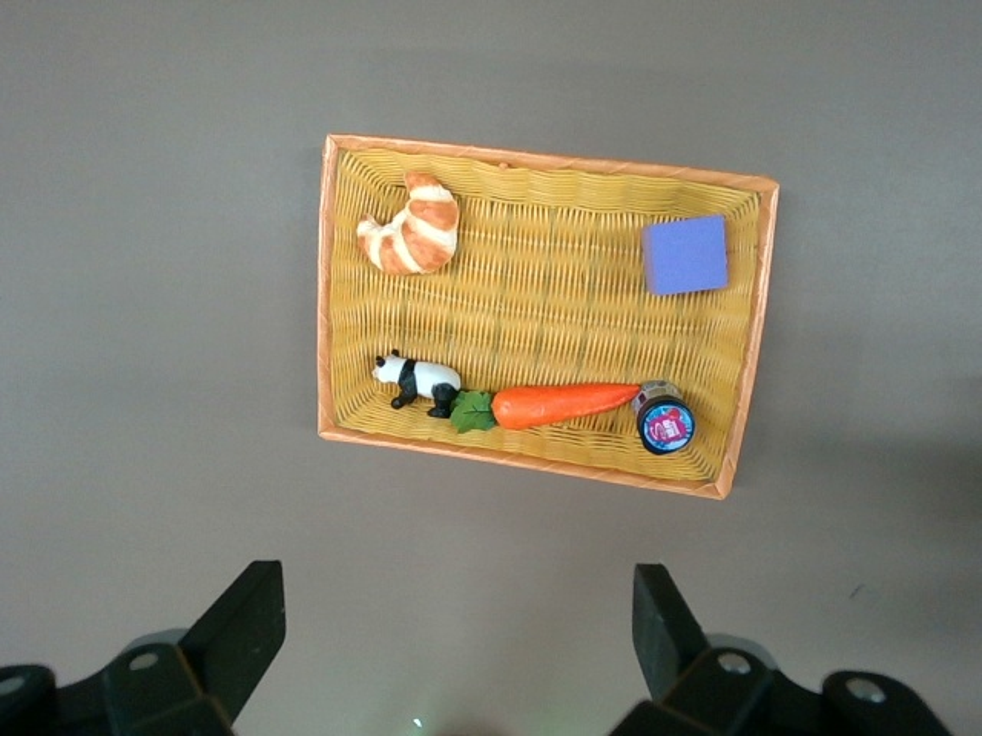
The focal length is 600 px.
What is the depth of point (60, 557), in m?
0.72
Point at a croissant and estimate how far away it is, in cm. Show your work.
Location: (418, 244)
Endpoints: (378, 266), (450, 194)
Size in the image = sqrt((450 - 378)**2 + (266 - 194)**2) = 102 px
Actual size ~ 9.6 cm
Depth = focal length * actual size / size in the image = 600 * 9.6 / 102 = 56.5 cm
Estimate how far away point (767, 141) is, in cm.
54.1
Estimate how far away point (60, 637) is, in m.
0.74
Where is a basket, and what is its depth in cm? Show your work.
Location: (540, 302)
Endpoints: (319, 290), (760, 339)
Size in the image = sqrt((760 - 319)**2 + (339 - 290)**2) = 444 px
Actual size ~ 39.8 cm
Depth = focal length * actual size / size in the image = 600 * 39.8 / 444 = 53.8 cm
